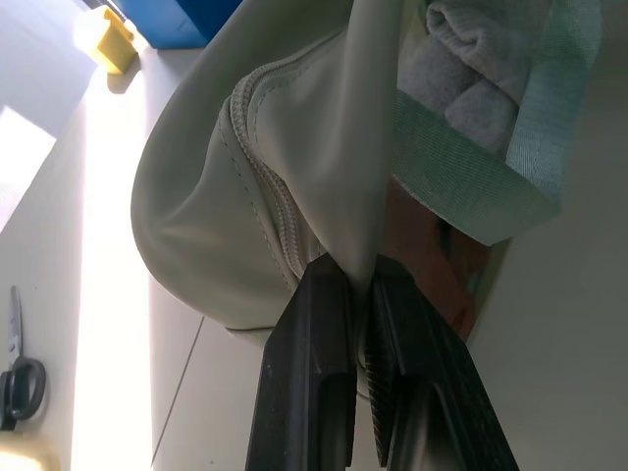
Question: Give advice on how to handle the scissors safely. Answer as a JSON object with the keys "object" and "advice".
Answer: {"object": "scissors", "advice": "Grip them by the dark handles and keep clear of the metal blades."}

Question: Give the depth of the spot at pixel (323, 236) relative to the camera. Measure in cm. Leave out the unit.
Answer: 8.2

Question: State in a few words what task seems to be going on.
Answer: Gripping or moving a soft bag

Question: Along the viewing direction, how far away is the spot at pixel (370, 246), in cm? Leave out the unit.
Answer: 7.6

Question: Estimate the distance between the camera and the spot at pixel (286, 247). Measure in cm. Leave out the unit.
Answer: 10.6

Question: How much more remote from the camera is the spot at pixel (218, 36) than the fabric near (368, 265), in cm? Leave out the unit.
Answer: 5.9

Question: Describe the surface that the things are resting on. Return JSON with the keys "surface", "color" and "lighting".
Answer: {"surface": "flat, smooth tabletop", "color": "white or light grey", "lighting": "a bright strip of light on the left, with shadow elsewhere"}

